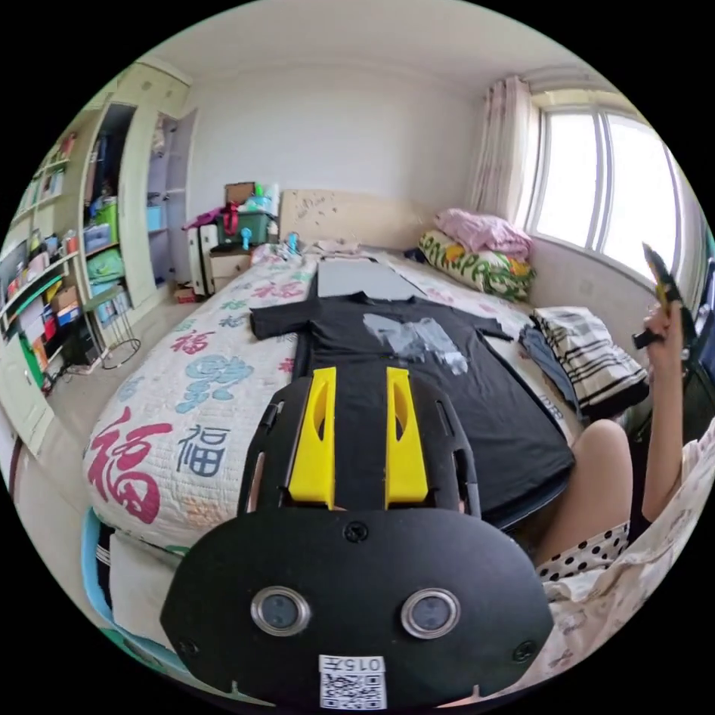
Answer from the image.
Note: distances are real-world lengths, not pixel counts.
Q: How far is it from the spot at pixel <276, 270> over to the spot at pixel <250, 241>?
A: about 1.29m
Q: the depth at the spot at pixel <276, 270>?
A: about 1.43m
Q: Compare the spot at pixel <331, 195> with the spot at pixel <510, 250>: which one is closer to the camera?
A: the spot at pixel <510, 250>
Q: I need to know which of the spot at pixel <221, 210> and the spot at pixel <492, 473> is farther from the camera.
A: the spot at pixel <221, 210>
